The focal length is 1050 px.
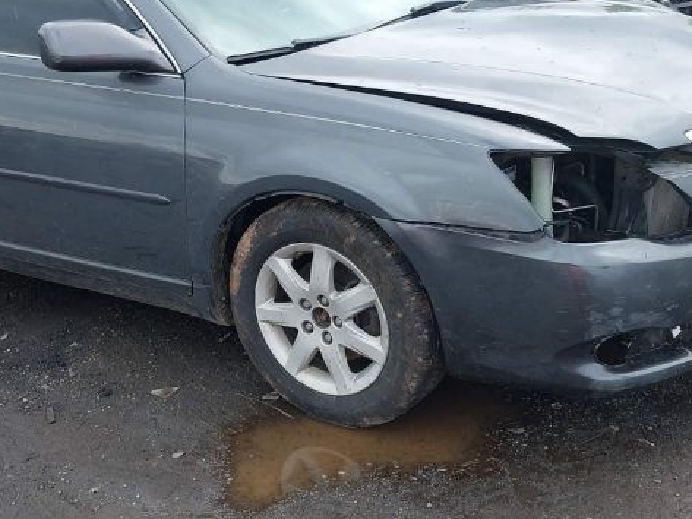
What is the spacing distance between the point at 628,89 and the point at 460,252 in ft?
2.42

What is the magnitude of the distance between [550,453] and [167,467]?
1.18 metres

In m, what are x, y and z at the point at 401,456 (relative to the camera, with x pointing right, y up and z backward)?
(0.17, -0.60, -3.27)

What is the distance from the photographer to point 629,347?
10.1 ft

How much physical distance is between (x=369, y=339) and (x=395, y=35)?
3.91 feet

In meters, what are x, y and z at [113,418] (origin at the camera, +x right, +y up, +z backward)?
(-0.81, -0.56, -3.64)

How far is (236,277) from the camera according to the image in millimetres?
3462

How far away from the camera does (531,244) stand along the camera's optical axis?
2932 mm

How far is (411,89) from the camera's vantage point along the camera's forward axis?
3.20m

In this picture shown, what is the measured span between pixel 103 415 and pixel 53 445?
0.73 ft

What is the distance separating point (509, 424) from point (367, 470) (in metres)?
0.50

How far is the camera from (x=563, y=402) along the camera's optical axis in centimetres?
350

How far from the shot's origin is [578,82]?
10.5 feet

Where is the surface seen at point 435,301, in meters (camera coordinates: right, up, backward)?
(0.26, -0.12, -3.09)

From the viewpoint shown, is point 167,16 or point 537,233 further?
point 167,16

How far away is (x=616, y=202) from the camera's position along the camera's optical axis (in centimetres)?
312

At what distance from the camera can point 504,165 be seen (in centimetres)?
300

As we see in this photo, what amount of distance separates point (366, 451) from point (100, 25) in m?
1.64

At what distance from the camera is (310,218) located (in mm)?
3216

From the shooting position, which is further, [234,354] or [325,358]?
[234,354]
